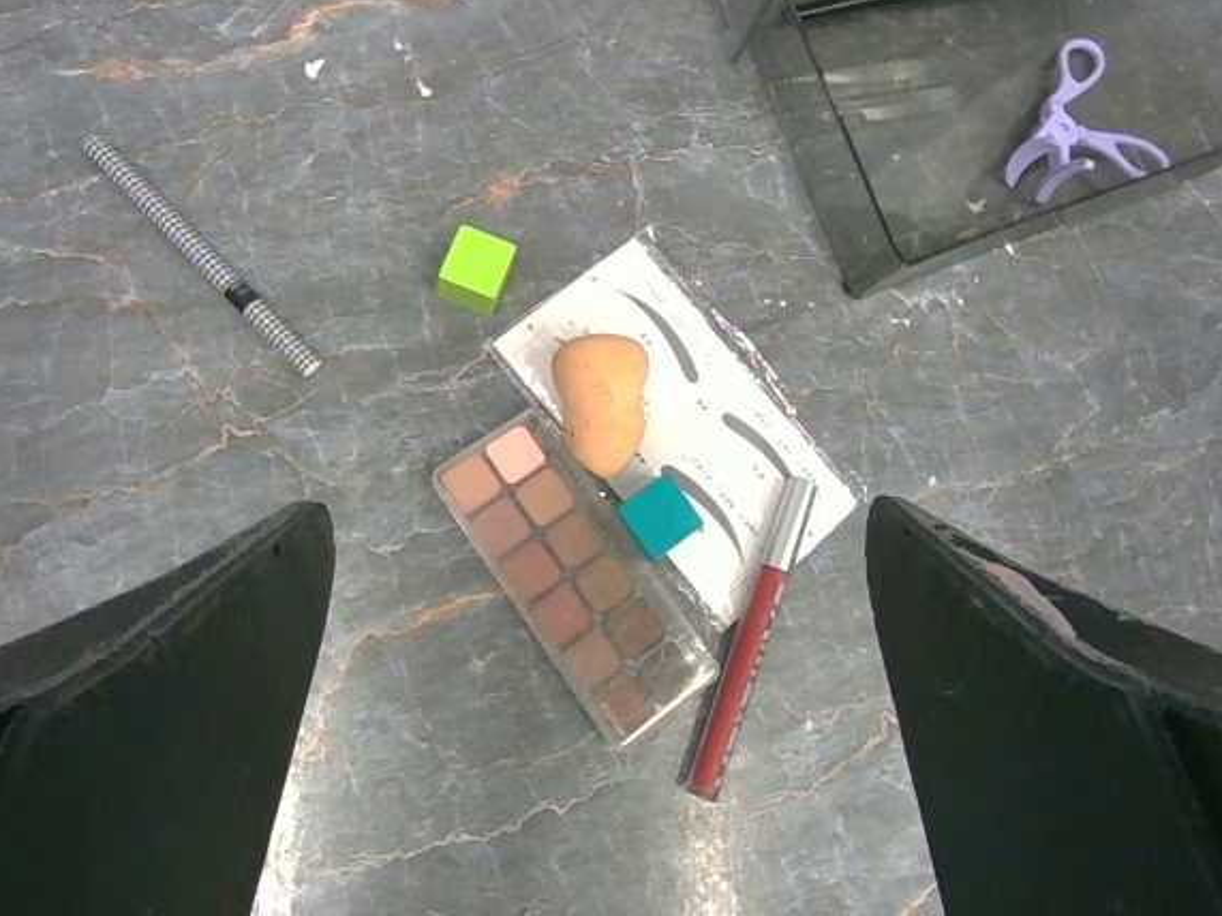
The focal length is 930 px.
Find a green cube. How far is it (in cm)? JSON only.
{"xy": [476, 268], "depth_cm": 36.7}
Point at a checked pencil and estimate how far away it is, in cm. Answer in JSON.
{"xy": [200, 253], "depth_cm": 36.7}
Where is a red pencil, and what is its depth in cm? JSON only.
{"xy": [750, 638], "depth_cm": 36.7}
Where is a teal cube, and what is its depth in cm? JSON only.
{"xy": [660, 516], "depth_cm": 35.8}
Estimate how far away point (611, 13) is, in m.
0.435
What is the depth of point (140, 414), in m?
0.352
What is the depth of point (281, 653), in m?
0.124
